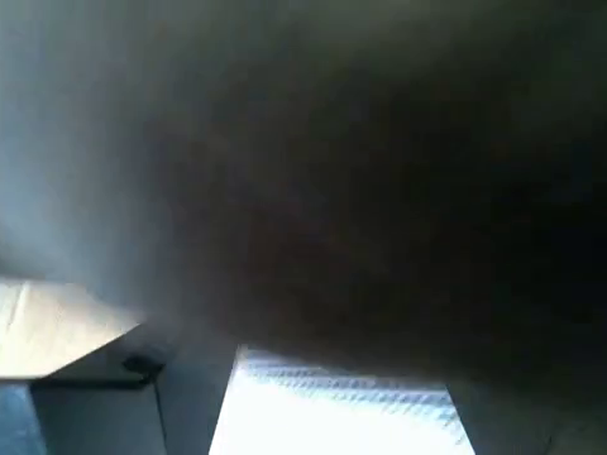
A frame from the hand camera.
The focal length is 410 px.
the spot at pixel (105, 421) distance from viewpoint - 47 mm.
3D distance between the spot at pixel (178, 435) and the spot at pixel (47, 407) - 38 mm.
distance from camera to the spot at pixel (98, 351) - 62 mm.
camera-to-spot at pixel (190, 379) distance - 74 mm.
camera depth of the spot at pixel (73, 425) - 41 mm.
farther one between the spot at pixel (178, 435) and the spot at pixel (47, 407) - The spot at pixel (178, 435).
